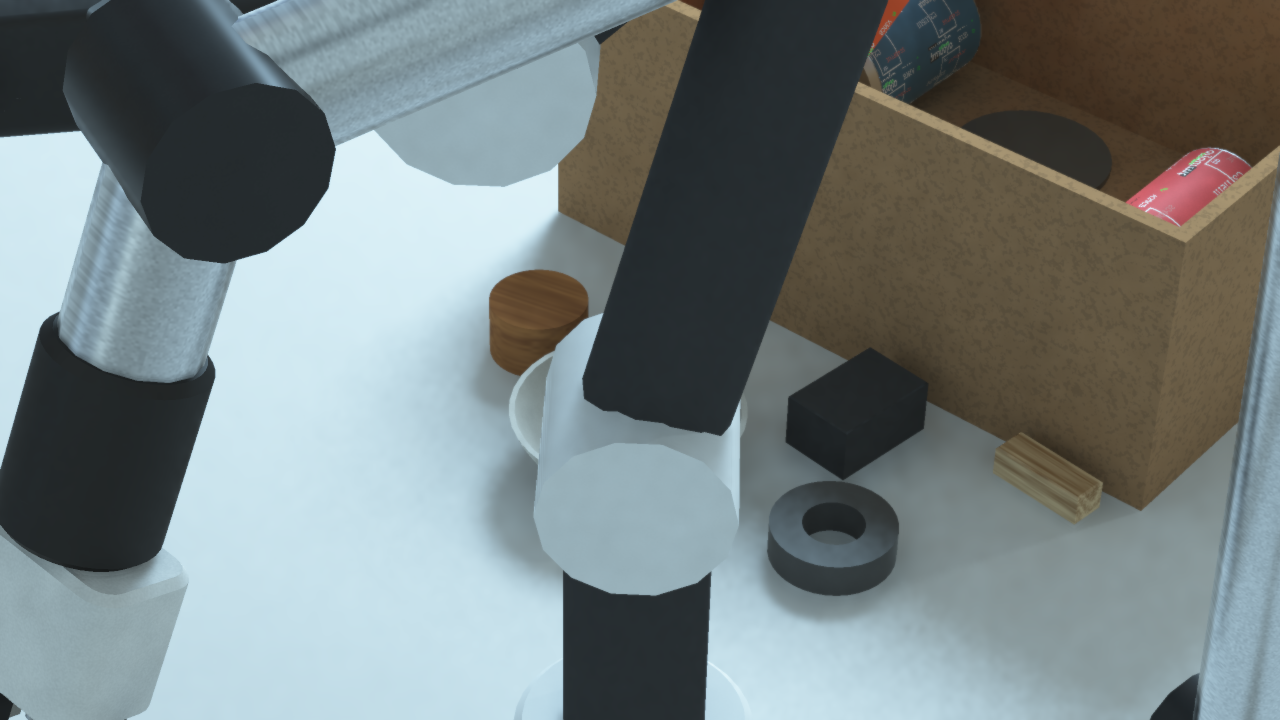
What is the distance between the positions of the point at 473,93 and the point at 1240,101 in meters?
0.78

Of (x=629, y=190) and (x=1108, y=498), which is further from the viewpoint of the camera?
(x=629, y=190)

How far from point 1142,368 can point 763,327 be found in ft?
1.13

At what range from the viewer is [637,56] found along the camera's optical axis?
156.1cm

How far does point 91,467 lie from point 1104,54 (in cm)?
105.8

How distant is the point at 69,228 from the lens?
164.8 cm

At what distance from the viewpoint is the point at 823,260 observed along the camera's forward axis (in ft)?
5.05

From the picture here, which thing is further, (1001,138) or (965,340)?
(1001,138)

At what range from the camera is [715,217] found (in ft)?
3.57

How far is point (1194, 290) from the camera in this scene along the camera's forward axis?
1400 millimetres

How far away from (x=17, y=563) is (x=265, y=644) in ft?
1.91

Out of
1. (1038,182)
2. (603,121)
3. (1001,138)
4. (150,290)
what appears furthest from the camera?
(1001,138)

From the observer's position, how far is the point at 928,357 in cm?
152.1

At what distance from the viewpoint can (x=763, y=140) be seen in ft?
3.49

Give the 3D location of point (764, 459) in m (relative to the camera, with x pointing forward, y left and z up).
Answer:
(1.498, -0.065, -0.052)

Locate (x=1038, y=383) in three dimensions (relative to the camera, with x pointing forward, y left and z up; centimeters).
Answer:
(147.6, -20.5, -1.2)

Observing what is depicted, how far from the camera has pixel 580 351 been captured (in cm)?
119.9
